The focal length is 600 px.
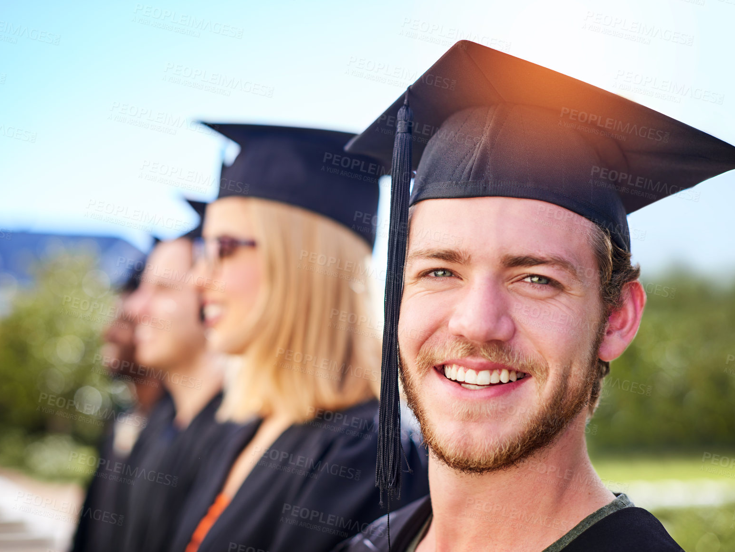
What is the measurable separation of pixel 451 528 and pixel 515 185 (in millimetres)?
944

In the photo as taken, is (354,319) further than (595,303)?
Yes

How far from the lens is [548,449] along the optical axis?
1539 mm

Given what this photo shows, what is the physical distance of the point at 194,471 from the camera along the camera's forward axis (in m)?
3.57

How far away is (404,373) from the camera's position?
66.6 inches

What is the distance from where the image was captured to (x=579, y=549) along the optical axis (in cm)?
148

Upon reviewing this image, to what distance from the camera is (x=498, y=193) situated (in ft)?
5.03

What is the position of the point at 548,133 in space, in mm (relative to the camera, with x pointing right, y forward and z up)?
(503, 1692, 396)

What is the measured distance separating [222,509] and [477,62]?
85.3 inches

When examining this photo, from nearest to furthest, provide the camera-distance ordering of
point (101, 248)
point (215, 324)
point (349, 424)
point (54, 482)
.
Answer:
1. point (349, 424)
2. point (215, 324)
3. point (54, 482)
4. point (101, 248)

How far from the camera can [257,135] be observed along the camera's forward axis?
3.28 meters

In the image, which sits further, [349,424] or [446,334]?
[349,424]

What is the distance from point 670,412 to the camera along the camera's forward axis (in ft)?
59.5

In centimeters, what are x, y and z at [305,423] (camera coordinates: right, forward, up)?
(-29, 276, -67)

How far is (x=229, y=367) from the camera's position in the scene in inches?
155

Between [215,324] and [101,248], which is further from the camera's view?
[101,248]

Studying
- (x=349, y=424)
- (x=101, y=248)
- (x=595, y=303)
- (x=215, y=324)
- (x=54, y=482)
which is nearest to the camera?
(x=595, y=303)

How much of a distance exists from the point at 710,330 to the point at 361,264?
2004cm

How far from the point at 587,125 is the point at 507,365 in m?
0.73

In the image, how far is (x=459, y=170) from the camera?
1.64 meters

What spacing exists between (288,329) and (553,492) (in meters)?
1.67

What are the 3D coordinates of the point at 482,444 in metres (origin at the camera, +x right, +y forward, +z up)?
(0.28, 1.48, -0.41)

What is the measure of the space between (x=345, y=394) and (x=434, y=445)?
131cm
